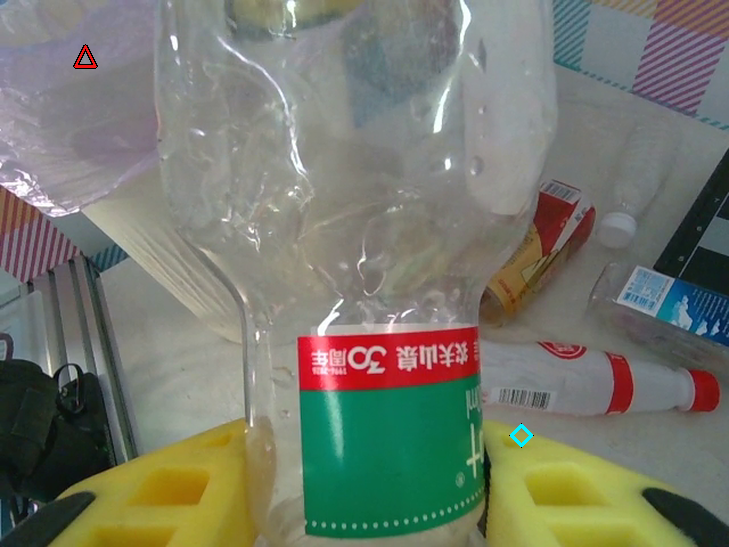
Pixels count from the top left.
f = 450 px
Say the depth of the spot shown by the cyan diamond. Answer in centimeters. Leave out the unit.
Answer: 8.0
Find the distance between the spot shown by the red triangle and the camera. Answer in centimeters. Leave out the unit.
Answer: 19.5
